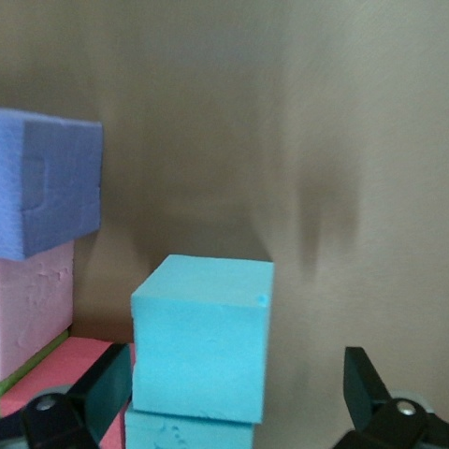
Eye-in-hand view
To be centred horizontally in the shot, must the pink block near (16, 304) move to the right or to the left? -> Right
quick one: does the pink block near (16, 304) move right or left to get to the light blue matte foam cube near (149, 430)? -> Right
Moving the light blue block near (200, 309) toward the pink block near (16, 304): is that a move to the left or to the right in this view? -> Left
Should the light blue matte foam cube near (149, 430) go down or up in the frame in order to reach the pink block near (16, 304)? -> Up
To bring the light blue matte foam cube near (149, 430) over to the light blue block near (200, 309), does the robot need to move it down or up in the image? -> Up
